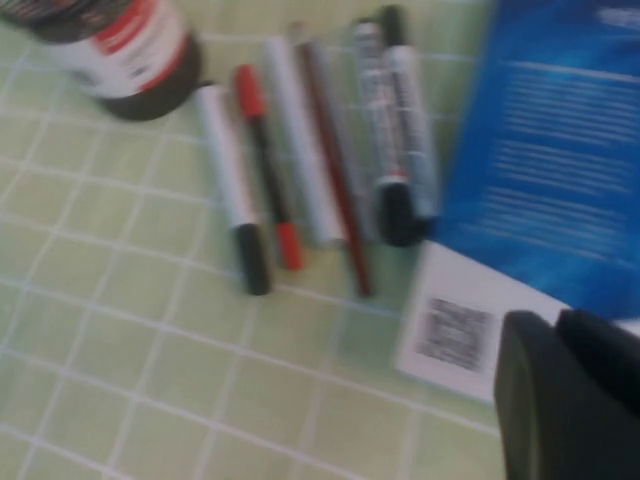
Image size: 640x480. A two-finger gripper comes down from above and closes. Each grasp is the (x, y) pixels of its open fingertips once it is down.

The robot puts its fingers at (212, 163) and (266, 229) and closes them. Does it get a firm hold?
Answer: No

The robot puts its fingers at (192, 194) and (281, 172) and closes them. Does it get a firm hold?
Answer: Yes

